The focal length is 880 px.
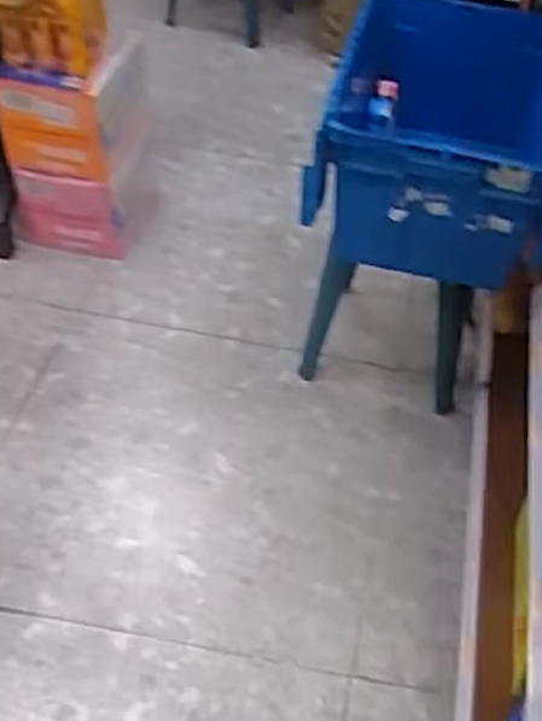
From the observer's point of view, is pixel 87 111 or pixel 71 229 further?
pixel 71 229

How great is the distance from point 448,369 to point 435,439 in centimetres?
18.5

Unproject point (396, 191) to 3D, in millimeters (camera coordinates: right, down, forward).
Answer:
(220, -295, 1543)

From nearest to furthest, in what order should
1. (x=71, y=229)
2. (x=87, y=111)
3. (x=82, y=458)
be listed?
1. (x=82, y=458)
2. (x=87, y=111)
3. (x=71, y=229)

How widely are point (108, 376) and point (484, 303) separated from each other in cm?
96.0

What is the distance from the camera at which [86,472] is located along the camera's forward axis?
1907mm

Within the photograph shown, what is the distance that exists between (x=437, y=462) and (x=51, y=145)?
1.191m

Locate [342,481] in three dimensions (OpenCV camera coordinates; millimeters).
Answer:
(158, 269, 1940)

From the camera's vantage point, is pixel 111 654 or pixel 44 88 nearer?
pixel 111 654

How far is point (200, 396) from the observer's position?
2.115 m

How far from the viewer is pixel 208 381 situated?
214.4cm

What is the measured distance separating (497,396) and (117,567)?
0.909 m

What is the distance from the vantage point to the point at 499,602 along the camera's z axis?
1.579 metres

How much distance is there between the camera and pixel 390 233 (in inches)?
65.83

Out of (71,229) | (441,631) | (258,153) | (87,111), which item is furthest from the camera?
(258,153)

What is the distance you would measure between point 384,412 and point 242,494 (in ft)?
1.372

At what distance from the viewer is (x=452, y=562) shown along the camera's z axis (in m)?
1.707

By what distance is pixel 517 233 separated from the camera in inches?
61.32

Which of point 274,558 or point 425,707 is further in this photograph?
point 274,558

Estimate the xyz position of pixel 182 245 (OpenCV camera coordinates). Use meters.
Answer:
(-0.242, -0.319, 2.505)

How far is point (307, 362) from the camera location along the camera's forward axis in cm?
219.3

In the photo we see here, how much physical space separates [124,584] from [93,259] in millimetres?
1029

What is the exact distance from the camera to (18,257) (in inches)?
97.13
